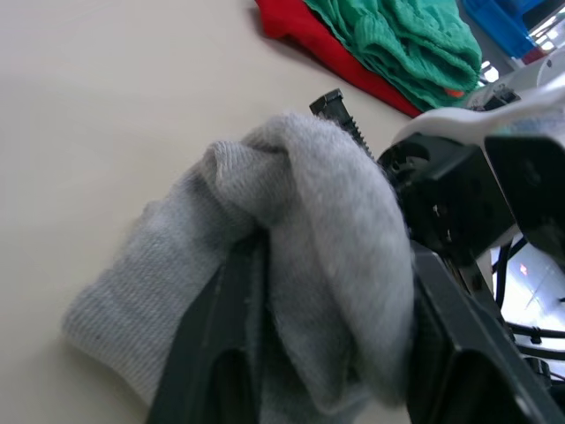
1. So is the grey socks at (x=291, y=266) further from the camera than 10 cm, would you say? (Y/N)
N
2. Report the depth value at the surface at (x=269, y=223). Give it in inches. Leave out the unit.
3.3
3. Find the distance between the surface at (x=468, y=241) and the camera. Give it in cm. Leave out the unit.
12.3
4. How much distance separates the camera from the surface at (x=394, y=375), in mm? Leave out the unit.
64
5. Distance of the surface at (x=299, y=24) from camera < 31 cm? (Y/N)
Y
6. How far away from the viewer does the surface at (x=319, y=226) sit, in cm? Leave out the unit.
6.7
